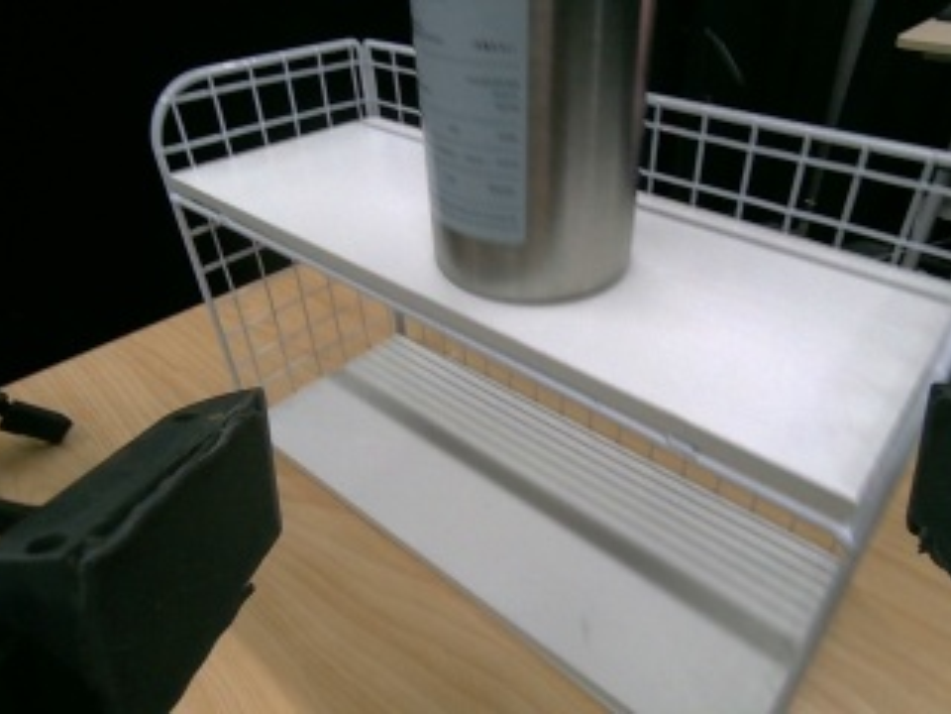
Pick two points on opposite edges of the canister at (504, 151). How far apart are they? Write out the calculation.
Actual size ≈ 7.9 cm
Edge pixels: (426, 151), (637, 151)
Size in pixels = 637 − 426 = 211 px
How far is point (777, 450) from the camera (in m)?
0.20
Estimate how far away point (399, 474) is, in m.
0.43
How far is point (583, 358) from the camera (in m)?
0.23
